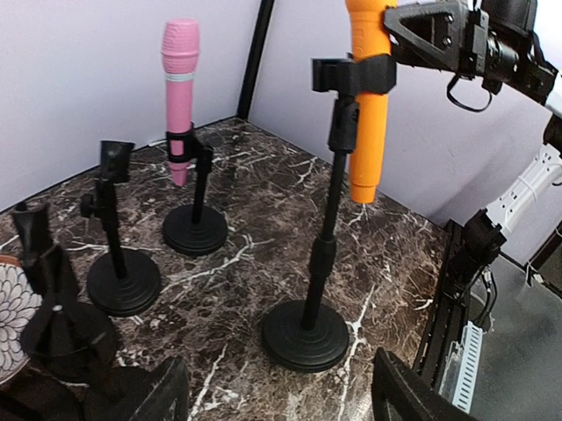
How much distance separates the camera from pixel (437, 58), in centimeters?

Around 20.3 centimeters

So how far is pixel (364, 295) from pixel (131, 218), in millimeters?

Around 422 millimeters

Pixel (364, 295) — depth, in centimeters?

Around 47.7 centimeters

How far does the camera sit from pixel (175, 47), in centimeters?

Around 27.5 centimeters

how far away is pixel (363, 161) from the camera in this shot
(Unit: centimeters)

Around 27.2 centimeters

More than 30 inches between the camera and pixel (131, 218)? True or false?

False

